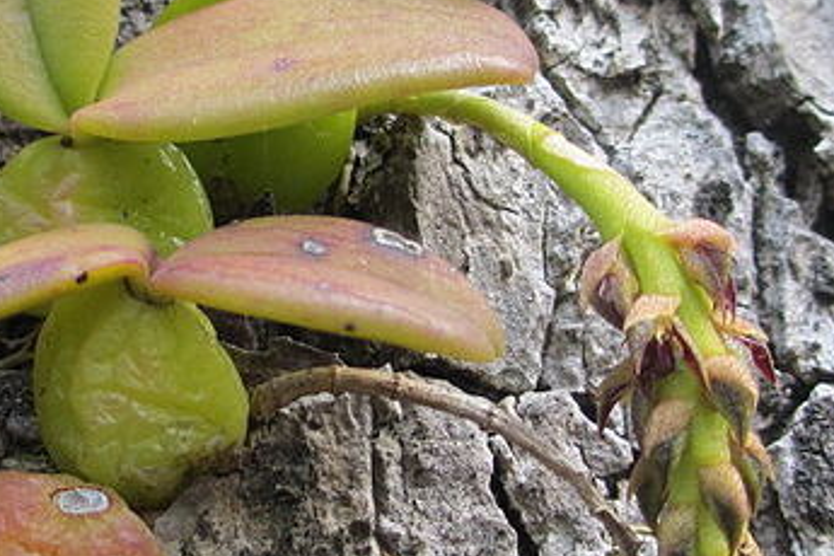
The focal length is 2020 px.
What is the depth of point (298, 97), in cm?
14.3
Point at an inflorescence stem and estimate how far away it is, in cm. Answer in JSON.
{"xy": [675, 412], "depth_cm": 14.7}
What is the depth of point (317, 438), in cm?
16.5
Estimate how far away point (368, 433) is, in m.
0.167
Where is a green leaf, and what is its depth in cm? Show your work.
Location: (303, 61)
Endpoints: (76, 114), (516, 27)
Apparent size = sqrt((516 - 76)**2 + (114 - 27)**2) = 449 px
Physical size ~ 3.3 cm
Distance = focal length * physical size / apparent size = 2020 * 3.3 / 449 = 14.8 cm
